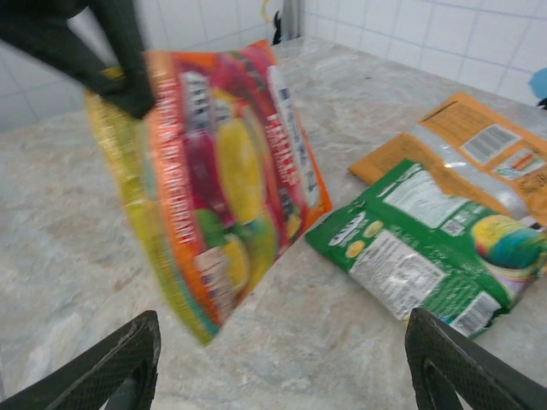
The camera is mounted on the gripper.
If x runs from the photo's left edge rightward, is the red packet @ (222, 178)'s x minus the green packet @ (427, 248)'s x negative?
Answer: Yes
Turning the image 90 degrees counterclockwise, in which half would the green packet @ (427, 248) land, top or bottom?
Answer: Top
If pixel size alone were used to judge real size, would that method underestimate or overestimate the red packet @ (222, 178) relative to the green packet @ (427, 248)?
Answer: Overestimate
Towing the green packet @ (427, 248) and the red packet @ (222, 178) away from the lens together, is the green packet @ (427, 248) the trailing one?
Answer: No
